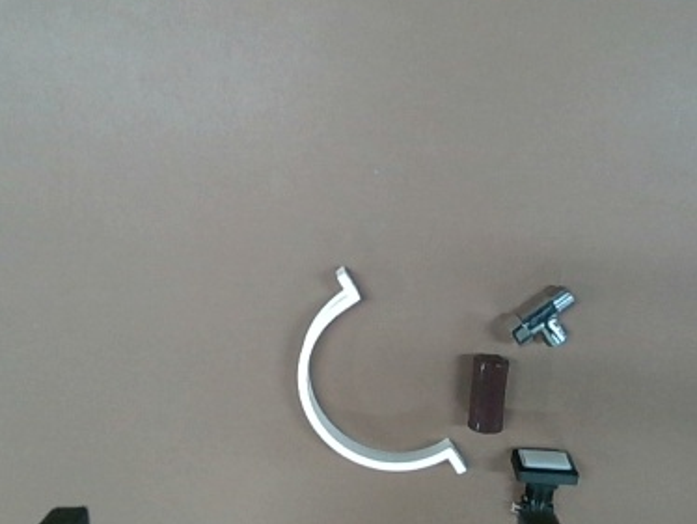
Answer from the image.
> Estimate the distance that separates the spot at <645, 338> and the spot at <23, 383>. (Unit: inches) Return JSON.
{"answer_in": 21.0}
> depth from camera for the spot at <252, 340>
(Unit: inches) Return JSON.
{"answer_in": 24.1}
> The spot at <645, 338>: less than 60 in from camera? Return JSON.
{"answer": true}
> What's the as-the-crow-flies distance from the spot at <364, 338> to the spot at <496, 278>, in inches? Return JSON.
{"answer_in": 4.8}
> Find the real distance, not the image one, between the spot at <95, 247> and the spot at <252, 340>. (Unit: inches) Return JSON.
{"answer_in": 6.0}
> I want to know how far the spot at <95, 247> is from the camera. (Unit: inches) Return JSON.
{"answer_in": 23.7}
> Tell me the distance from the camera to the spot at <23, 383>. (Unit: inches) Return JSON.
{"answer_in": 24.5}
